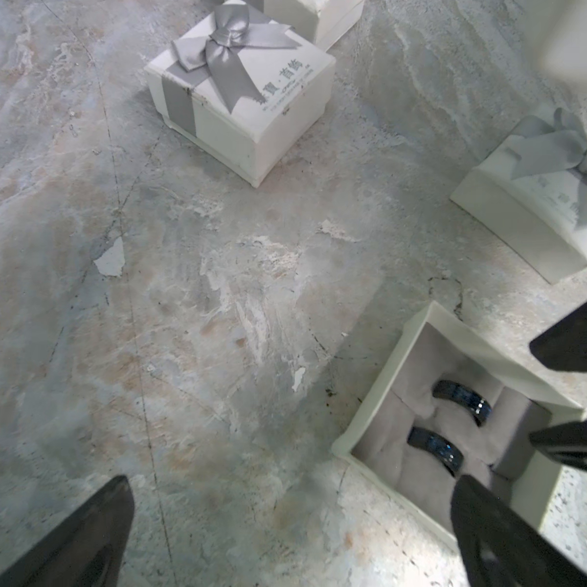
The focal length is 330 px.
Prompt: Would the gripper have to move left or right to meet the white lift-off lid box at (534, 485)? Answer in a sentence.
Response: Horizontally, the white lift-off lid box at (534, 485) is offset from the gripper to the right.

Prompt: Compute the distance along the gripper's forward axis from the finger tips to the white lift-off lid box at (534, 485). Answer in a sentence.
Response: The approach depth from the fingertips to the white lift-off lid box at (534, 485) is about 3.1 cm.

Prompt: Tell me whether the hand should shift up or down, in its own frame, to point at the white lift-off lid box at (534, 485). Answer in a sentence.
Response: For pointing at the white lift-off lid box at (534, 485), the required vertical shift in the tool frame is down.

